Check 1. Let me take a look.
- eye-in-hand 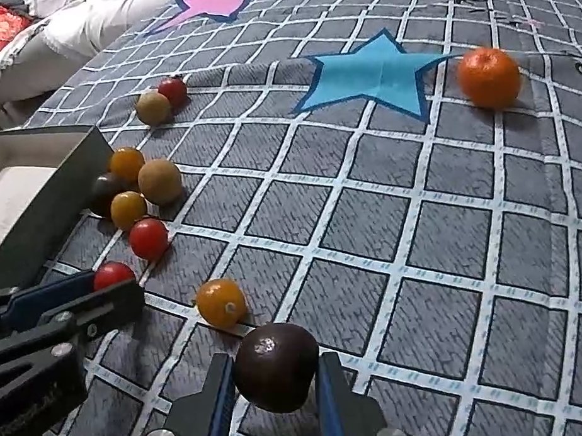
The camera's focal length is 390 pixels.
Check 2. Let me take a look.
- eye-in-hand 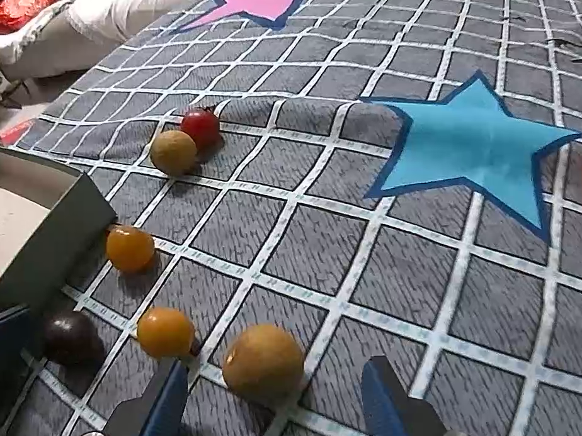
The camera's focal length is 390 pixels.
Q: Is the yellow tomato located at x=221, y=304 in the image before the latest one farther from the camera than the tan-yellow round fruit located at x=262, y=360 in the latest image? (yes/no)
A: Yes.
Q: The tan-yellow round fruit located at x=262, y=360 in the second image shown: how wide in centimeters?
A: 2.6 cm.
